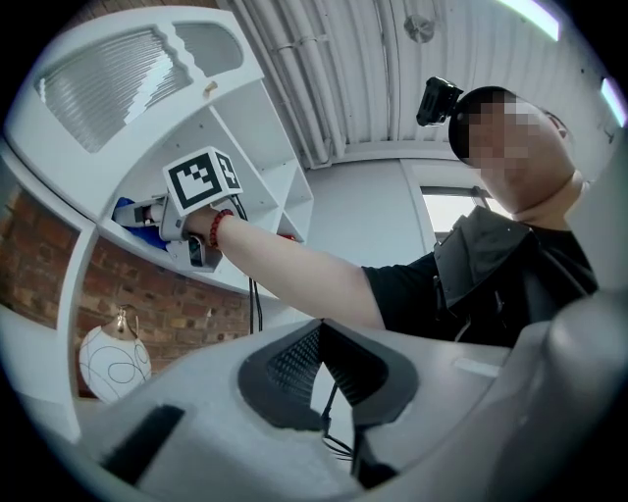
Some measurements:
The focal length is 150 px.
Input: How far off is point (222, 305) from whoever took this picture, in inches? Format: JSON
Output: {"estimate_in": 23.6}
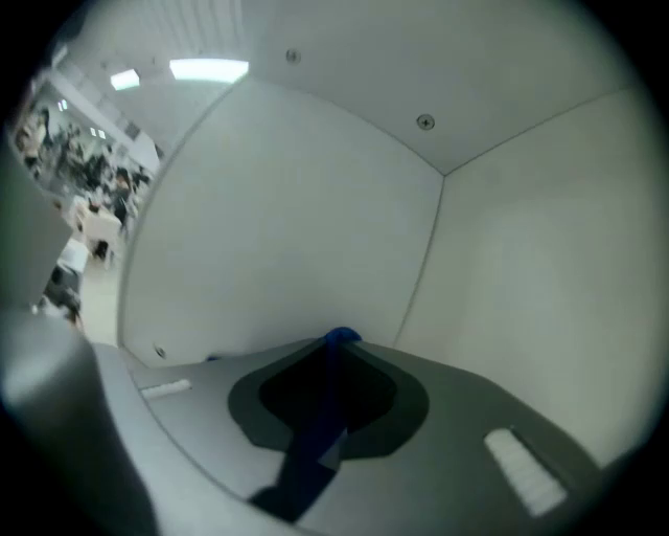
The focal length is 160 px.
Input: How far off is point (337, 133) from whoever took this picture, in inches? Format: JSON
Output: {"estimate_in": 5.1}
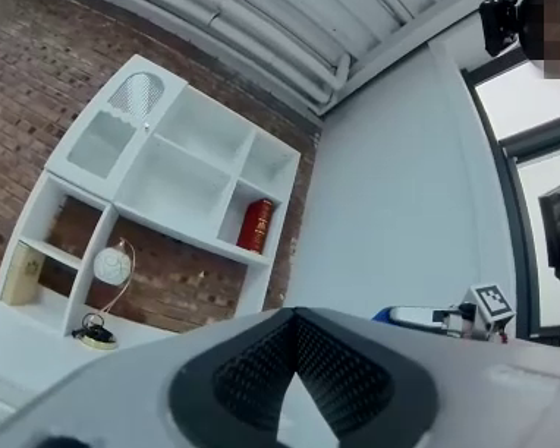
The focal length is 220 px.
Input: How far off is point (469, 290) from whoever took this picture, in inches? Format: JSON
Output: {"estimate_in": 10.5}
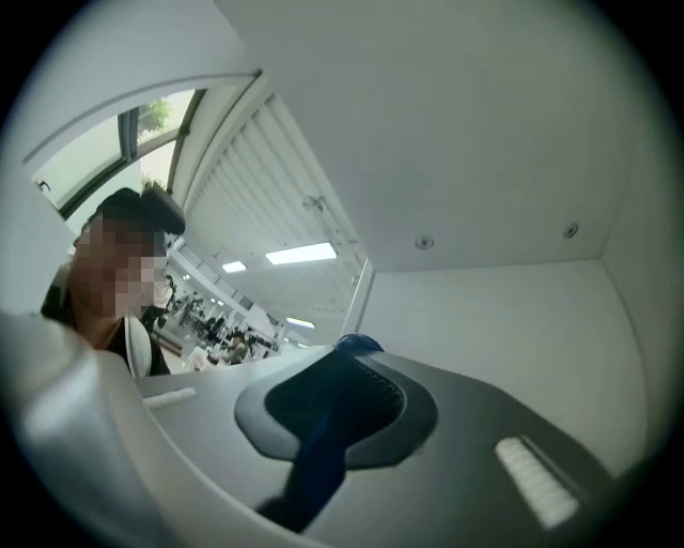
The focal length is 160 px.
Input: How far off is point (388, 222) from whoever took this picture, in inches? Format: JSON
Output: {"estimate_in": 4.7}
